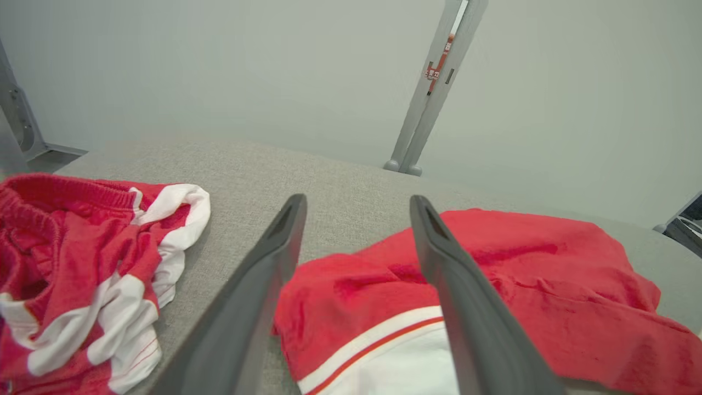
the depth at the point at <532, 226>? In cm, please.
30.0
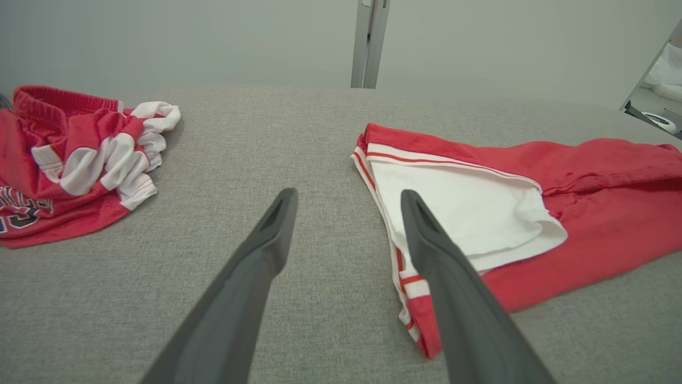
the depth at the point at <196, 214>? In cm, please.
21.0
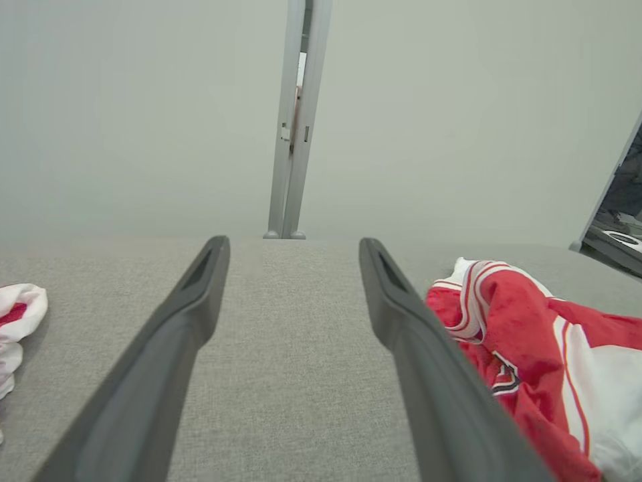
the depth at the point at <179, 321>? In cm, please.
7.1
